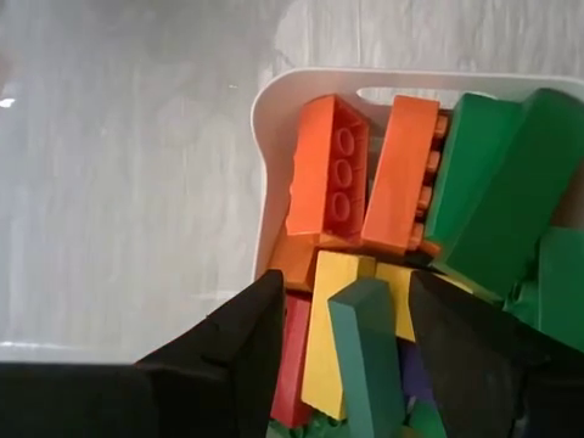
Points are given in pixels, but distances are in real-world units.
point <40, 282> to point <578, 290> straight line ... 34.2 cm.
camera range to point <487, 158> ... 15.0 cm.
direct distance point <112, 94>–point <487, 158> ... 26.2 cm.
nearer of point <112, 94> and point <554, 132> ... Point <554, 132>.
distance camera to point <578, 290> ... 13.0 cm.
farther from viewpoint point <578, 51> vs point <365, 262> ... Point <578, 51>.
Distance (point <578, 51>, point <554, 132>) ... 10.6 cm.
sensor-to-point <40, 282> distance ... 30.6 cm.
